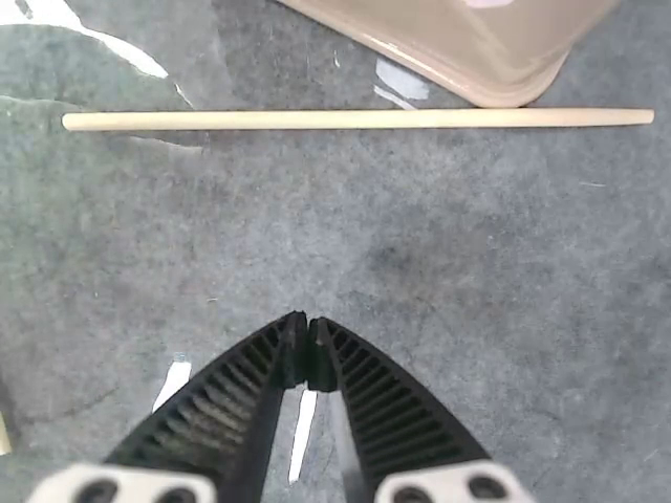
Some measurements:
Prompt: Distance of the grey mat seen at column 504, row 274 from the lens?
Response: 0.157 meters

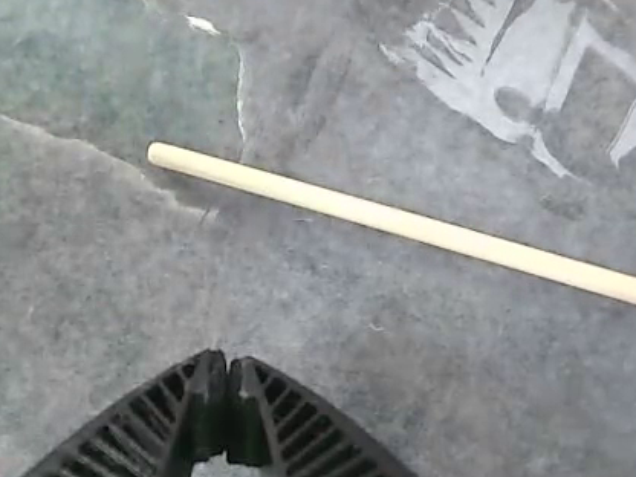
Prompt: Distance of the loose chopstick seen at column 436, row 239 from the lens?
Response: 0.165 meters

